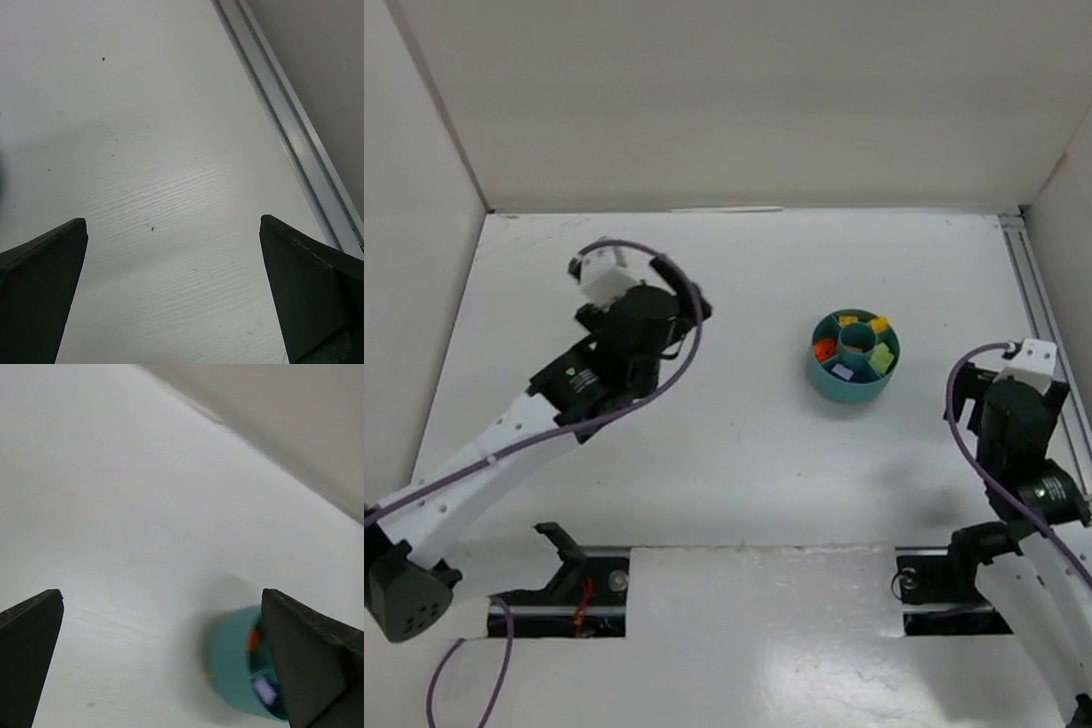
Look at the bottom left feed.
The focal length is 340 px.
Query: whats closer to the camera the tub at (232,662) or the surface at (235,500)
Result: the tub at (232,662)
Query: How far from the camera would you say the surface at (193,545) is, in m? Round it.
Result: 0.51 m
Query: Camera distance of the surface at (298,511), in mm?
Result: 679 mm
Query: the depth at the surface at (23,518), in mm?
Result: 383 mm
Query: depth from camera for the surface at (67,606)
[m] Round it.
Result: 0.38 m
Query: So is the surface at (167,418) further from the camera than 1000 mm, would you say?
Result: no
